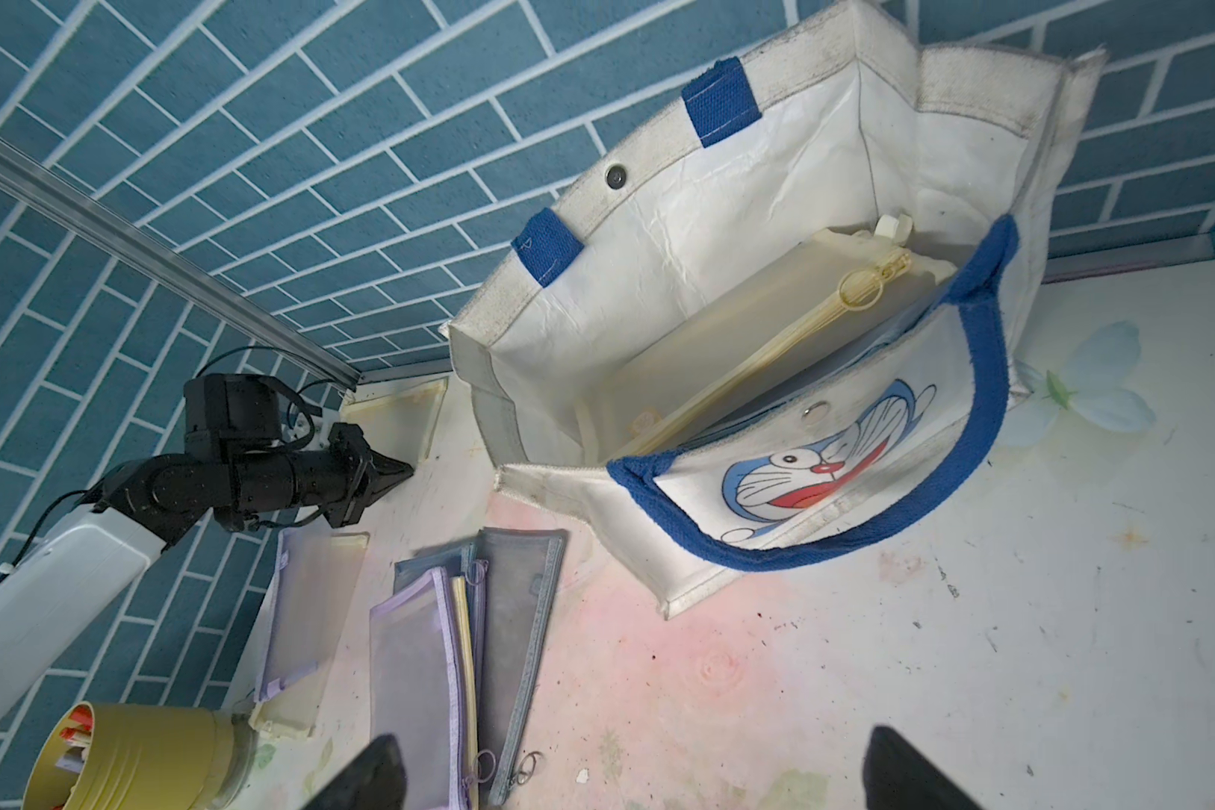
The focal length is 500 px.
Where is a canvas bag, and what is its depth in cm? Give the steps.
Position in the image: (839, 128)
Edges: (662, 110), (972, 470)
Apparent span = √((972 - 662)² + (470 - 110)²) = 475 px
Physical span ≈ 27.6 cm
Depth = focal length · physical span / apparent span = 500 · 27.6 / 475 = 29.1 cm
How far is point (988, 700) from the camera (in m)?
0.321
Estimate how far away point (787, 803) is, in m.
0.349
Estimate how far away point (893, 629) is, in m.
0.359
